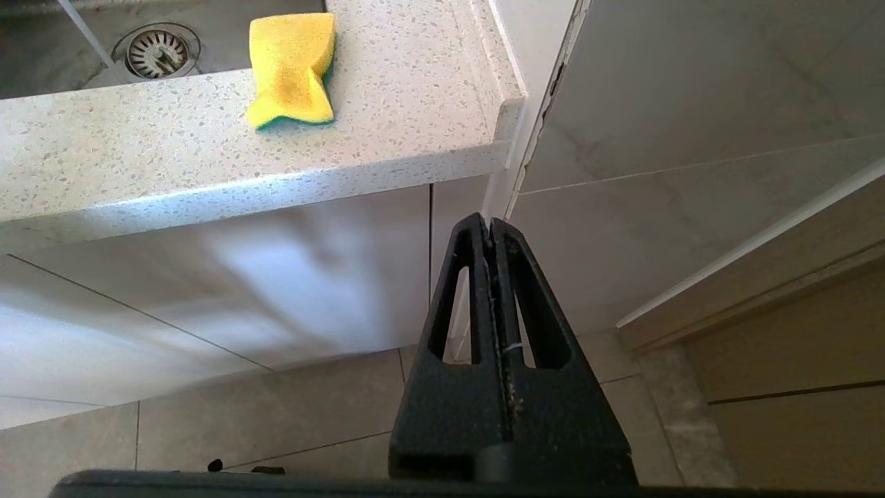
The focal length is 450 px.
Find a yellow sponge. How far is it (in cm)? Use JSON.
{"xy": [290, 39], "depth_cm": 32.8}
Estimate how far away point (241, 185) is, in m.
0.30
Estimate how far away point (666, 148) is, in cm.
34.8
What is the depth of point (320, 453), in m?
1.09
